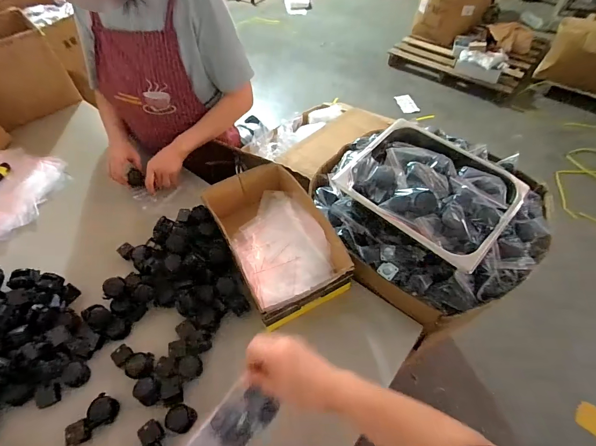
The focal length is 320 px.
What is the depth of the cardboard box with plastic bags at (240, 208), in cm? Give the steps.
Edges: (247, 170), (315, 307)
Actual size ~ 36.1 cm
Size in the image = sqrt((315 - 247)**2 + (307 - 170)**2) = 153 px
Depth = focal length * actual size / size in the image = 320 * 36.1 / 153 = 75.5 cm
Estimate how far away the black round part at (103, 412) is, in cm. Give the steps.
Edges: (110, 396), (93, 428)
Actual size ~ 6.7 cm
Size in the image = sqrt((110 - 93)**2 + (428 - 396)**2) = 36 px
Depth = focal length * actual size / size in the image = 320 * 6.7 / 36 = 59.6 cm
